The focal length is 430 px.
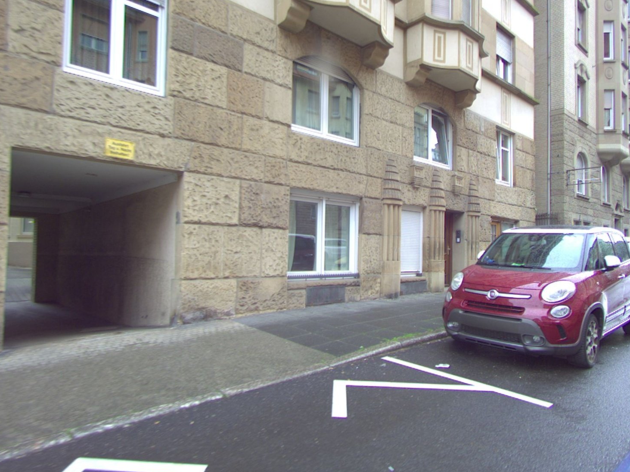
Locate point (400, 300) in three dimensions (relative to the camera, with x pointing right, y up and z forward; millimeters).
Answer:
(1840, -1334, 9251)

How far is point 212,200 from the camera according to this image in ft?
22.4

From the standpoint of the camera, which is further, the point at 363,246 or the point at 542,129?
the point at 542,129

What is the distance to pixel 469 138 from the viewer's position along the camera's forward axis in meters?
12.2

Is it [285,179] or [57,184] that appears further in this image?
[57,184]

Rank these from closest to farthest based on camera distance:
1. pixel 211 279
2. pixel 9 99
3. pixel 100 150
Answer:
pixel 9 99
pixel 100 150
pixel 211 279

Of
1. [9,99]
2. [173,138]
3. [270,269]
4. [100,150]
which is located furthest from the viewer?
[270,269]

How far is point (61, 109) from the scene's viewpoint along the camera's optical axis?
541cm

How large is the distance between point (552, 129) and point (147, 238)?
1700 centimetres

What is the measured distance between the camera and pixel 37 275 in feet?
43.0

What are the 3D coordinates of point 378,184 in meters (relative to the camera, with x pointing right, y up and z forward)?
(1.40, 1.10, 9.51)

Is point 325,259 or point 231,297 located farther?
point 325,259

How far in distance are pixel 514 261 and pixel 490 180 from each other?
7979 millimetres

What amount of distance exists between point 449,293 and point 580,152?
16.7m

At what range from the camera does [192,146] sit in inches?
260

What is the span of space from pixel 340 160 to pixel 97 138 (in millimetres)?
4640

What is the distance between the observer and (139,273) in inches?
308

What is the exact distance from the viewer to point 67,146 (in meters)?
5.45

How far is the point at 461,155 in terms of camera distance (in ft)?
39.4

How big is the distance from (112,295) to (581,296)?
27.6 ft

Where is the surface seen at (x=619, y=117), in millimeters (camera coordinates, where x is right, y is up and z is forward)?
(14305, 5390, 20327)

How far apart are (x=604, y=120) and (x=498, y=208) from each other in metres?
11.4

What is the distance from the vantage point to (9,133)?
5.03 m
